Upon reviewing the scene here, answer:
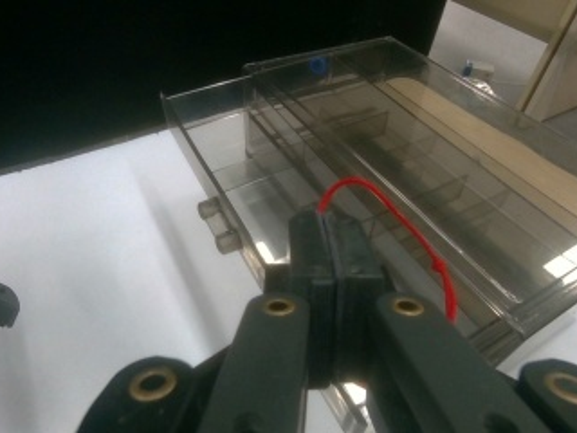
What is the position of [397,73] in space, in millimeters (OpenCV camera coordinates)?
(87, -114, 312)

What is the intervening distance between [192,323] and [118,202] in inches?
5.16

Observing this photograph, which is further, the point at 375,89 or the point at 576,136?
the point at 576,136

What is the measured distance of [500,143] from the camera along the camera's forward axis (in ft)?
0.836

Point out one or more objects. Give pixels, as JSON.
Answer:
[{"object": "thin red string", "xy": [401, 221]}]

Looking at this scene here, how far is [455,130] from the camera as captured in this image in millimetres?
279

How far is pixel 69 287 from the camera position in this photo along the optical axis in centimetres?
26.7

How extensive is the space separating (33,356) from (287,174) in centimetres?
19.4

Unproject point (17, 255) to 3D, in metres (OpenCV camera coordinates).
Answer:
(-0.198, 0.028, 0.283)

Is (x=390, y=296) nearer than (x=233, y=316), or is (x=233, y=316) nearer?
(x=390, y=296)

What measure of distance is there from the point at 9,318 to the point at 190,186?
17.6 cm

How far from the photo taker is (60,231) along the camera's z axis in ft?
0.980

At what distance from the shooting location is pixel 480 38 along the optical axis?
2.178 meters

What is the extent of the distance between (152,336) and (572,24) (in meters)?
1.635

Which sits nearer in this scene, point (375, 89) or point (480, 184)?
point (480, 184)

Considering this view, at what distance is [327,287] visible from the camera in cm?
7.9

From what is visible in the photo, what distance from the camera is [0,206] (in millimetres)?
314

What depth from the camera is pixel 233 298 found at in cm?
26.6
